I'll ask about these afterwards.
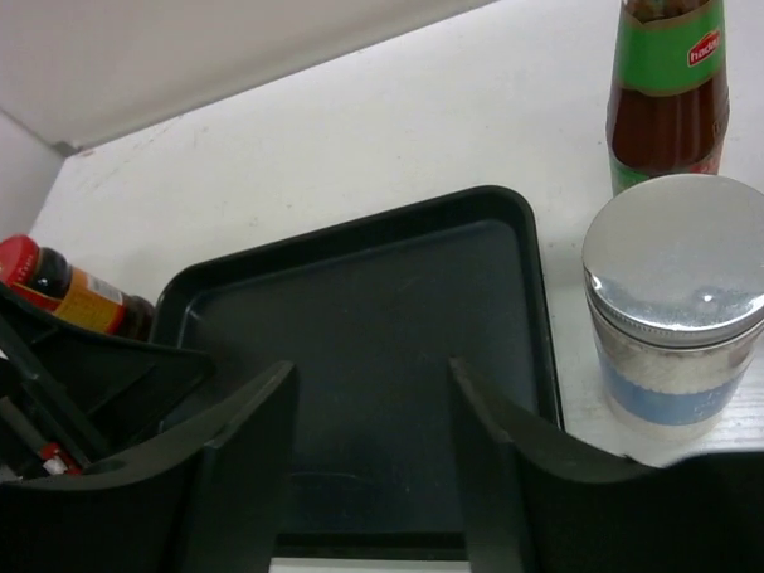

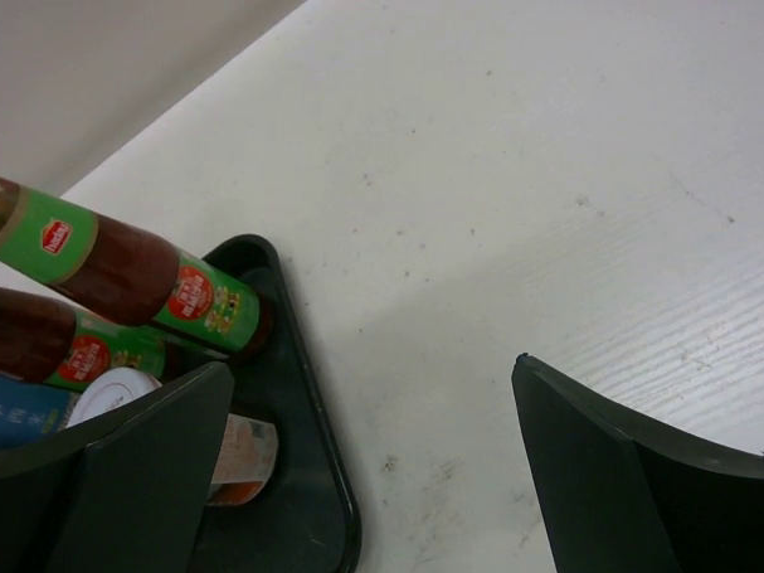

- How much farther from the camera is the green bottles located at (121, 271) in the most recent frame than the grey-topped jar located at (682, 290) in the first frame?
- 0.094 m
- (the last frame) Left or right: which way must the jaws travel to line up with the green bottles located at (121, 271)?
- Left
